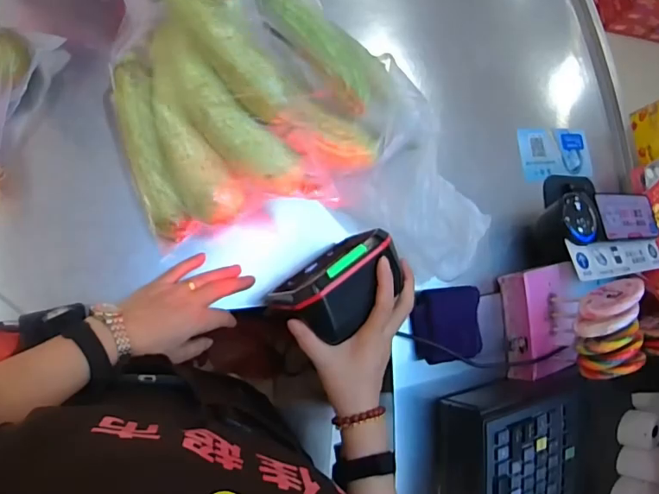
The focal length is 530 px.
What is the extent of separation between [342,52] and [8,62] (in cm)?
37.5

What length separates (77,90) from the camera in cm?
55.5

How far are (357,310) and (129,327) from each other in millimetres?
222

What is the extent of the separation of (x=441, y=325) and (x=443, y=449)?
0.162 m

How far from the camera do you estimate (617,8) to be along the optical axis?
191.3 cm

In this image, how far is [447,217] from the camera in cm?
62.6

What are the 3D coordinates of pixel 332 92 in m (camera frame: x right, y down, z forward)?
(0.007, -0.174, 0.590)

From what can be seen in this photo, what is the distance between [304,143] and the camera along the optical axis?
525mm

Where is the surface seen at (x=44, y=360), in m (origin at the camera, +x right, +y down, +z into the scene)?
(-0.243, 0.107, 0.412)

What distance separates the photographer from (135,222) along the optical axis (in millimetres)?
556

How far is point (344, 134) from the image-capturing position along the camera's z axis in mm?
608

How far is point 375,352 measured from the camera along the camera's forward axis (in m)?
0.531

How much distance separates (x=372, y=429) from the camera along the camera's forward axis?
0.515 m

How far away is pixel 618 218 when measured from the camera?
2.345 feet

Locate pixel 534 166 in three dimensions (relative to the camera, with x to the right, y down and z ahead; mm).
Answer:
(321, -111, 773)
